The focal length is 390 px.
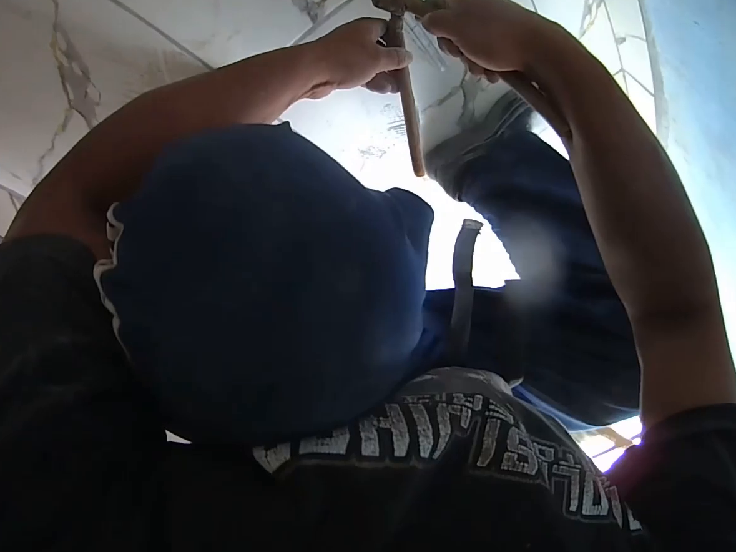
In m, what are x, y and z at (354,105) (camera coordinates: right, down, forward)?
(-0.018, -0.248, 0.523)

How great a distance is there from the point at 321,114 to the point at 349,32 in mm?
220

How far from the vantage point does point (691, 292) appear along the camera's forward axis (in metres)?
0.19

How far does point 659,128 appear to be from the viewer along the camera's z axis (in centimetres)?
57.2

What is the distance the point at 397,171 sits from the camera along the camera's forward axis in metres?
0.65

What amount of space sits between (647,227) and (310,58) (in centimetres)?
29.9

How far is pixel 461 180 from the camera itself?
60.5 cm

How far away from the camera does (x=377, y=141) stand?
0.59m

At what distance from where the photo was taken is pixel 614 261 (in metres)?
0.26

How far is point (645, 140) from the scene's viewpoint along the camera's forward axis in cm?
20.4

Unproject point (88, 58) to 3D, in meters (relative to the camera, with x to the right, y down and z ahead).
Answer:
(-0.340, -0.256, 0.319)

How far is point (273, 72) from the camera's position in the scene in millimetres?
271

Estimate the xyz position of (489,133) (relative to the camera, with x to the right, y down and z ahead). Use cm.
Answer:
(20.2, -22.9, 57.9)

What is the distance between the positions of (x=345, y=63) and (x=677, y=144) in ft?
2.12

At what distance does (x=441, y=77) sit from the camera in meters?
0.51
